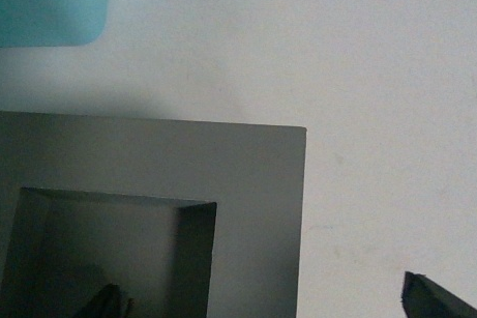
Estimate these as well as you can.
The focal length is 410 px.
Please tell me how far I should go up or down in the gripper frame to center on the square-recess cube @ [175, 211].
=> Move 0.4 in up.
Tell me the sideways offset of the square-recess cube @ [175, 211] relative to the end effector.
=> Just about 0.7 in left.
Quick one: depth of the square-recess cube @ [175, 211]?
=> Looks like 4.3 in.
